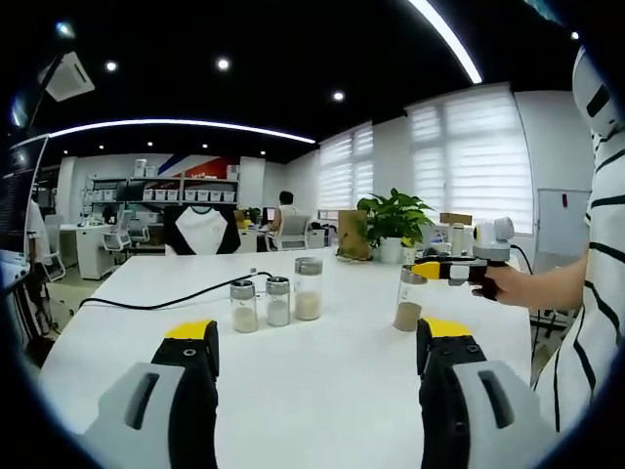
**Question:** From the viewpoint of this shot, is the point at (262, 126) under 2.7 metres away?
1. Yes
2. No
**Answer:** 2. No

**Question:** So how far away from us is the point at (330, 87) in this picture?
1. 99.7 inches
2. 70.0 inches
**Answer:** 1. 99.7 inches

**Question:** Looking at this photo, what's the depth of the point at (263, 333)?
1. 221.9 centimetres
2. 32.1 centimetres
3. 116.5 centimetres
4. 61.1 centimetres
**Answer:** 2. 32.1 centimetres

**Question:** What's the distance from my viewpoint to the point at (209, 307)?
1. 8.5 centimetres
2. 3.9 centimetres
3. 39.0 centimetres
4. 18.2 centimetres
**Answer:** 3. 39.0 centimetres

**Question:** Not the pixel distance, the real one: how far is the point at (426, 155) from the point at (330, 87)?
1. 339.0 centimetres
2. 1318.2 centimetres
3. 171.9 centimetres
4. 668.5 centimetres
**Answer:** 3. 171.9 centimetres

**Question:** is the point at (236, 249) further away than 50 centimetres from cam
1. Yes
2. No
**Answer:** 1. Yes

